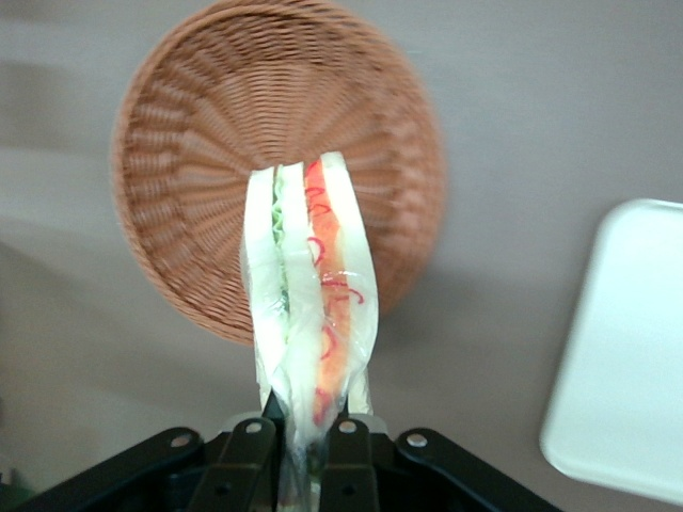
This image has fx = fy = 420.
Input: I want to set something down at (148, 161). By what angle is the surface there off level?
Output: about 55 deg
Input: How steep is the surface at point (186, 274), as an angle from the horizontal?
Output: about 57 deg
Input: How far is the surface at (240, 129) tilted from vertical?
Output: about 88 deg
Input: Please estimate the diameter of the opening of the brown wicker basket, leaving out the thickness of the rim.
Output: about 26.9 cm
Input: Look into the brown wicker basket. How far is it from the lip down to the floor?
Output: about 4.9 cm
